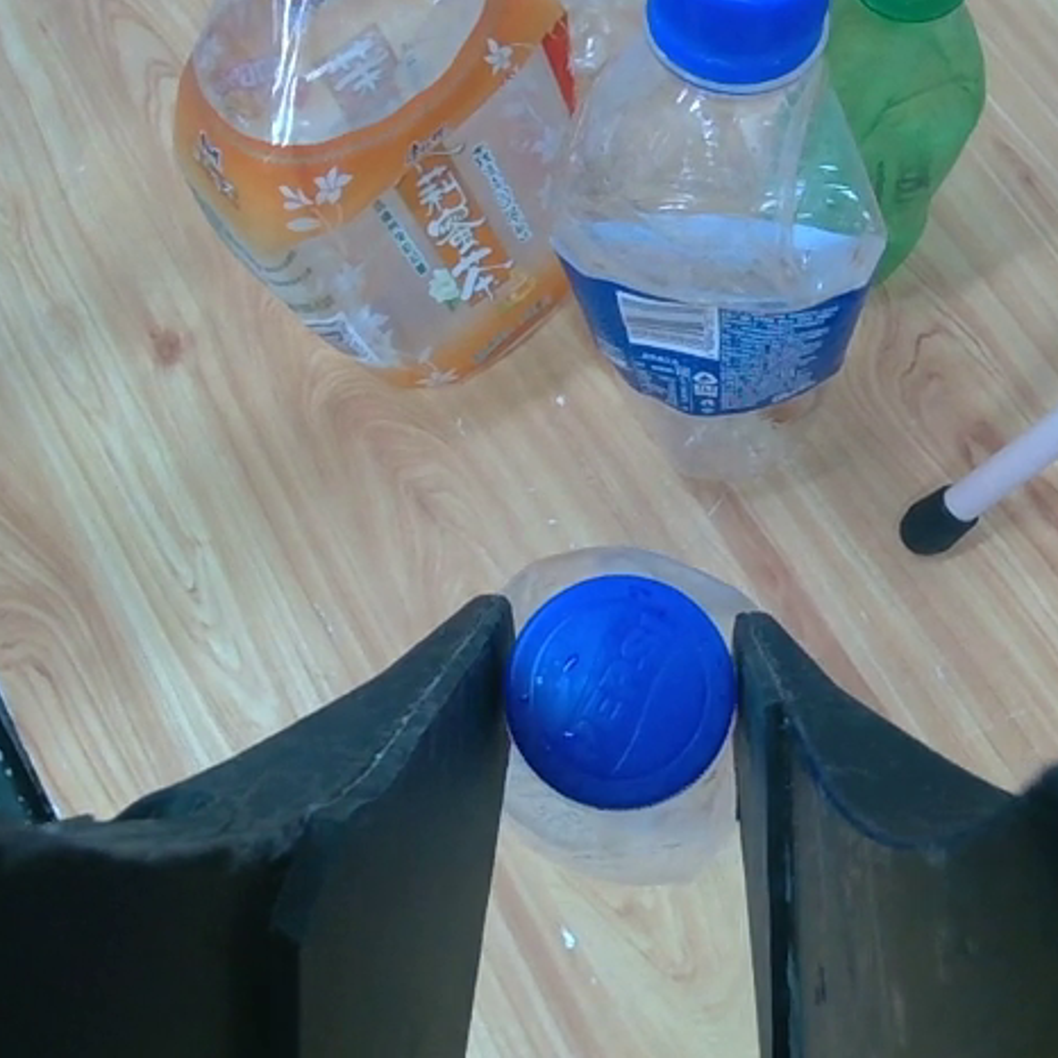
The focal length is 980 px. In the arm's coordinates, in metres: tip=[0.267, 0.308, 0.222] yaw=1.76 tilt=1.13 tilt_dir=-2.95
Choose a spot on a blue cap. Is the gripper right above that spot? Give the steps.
Blue cap: pixel (618, 659)
Going straight down, the gripper lands at: (621, 625)
Error right in the image: about 0.003 m
Error up in the image: about -0.008 m
Image right, in the arm's axes = (cos(yaw), sin(yaw)) = (cos(1.76), sin(1.76)) = (-0.188, 0.982)
Image up, in the arm's axes = (-sin(yaw), cos(yaw)) = (-0.982, -0.188)
Move = error right * image right + error up * image up = 0.003 * (-0.188, 0.982) + (-0.008) * (-0.982, -0.188) = (0.007, 0.004) m
New position = tip + move = (0.267, 0.308) + (0.007, 0.004) = (0.274, 0.312) m
Length of the move = sqrt(0.007^2 + 0.004^2) = 0.008 m
Lined up (within 0.02 m)? 0.008 < 0.02, so yes
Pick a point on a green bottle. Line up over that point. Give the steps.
Green bottle: pixel (907, 53)
Going straight down, the gripper lands at: (621, 625)
Error right in the image: about 0.070 m
Error up in the image: about 0.161 m
Image right, in the arm's axes = (cos(yaw), sin(yaw)) = (cos(1.76), sin(1.76)) = (-0.188, 0.982)
Image up, in the arm's axes = (-sin(yaw), cos(yaw)) = (-0.982, -0.188)
Move = error right * image right + error up * image up = 0.070 * (-0.188, 0.982) + 0.161 * (-0.982, -0.188) = (-0.171, 0.038) m
New position = tip + move = (0.267, 0.308) + (-0.171, 0.038) = (0.096, 0.346) m
Length of the move = sqrt((-0.171)^2 + 0.038^2) = 0.175 m
Lined up already (within 0.02 m)? 0.175 >= 0.02, so no
